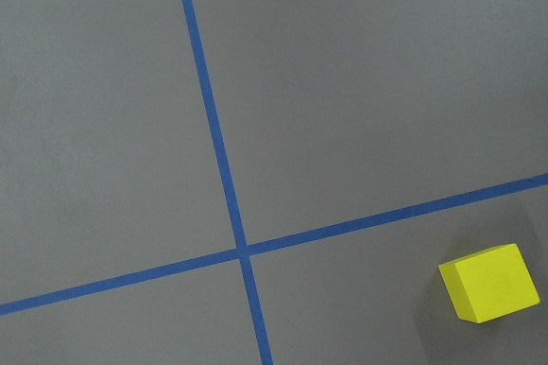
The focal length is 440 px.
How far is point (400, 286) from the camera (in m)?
0.396
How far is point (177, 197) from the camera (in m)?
0.423
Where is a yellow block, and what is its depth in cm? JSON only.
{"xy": [489, 282], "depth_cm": 34.3}
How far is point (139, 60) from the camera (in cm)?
44.0
